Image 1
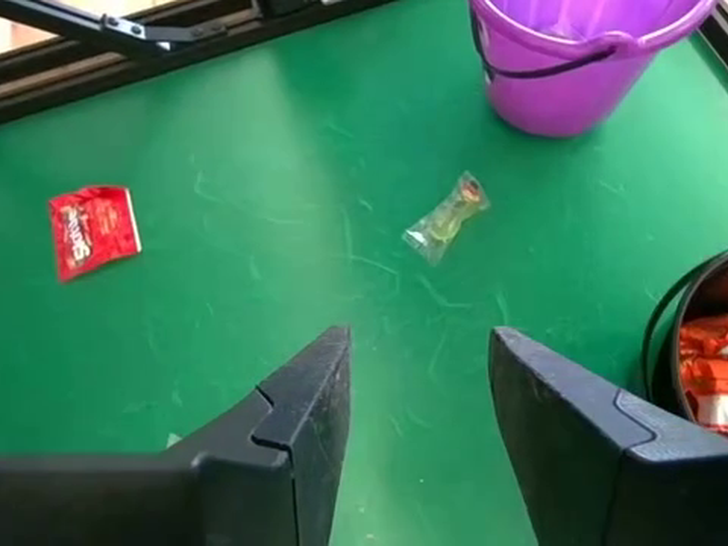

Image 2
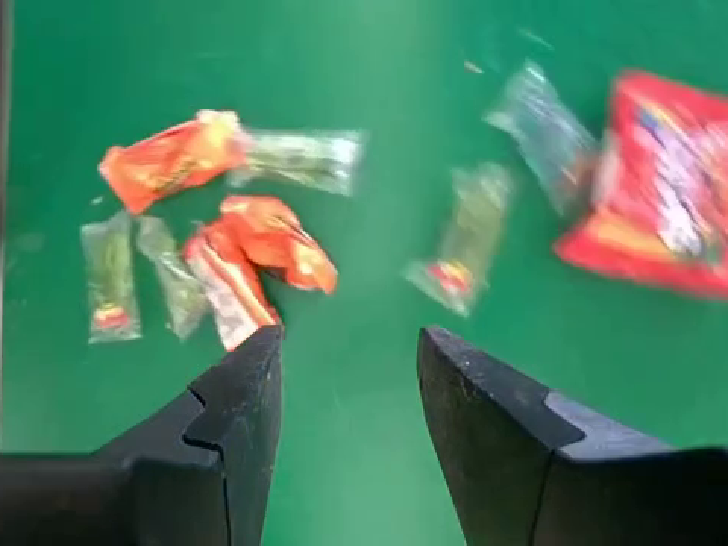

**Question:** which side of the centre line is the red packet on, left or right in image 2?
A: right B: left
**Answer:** B: left

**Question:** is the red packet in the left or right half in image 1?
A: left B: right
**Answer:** A: left

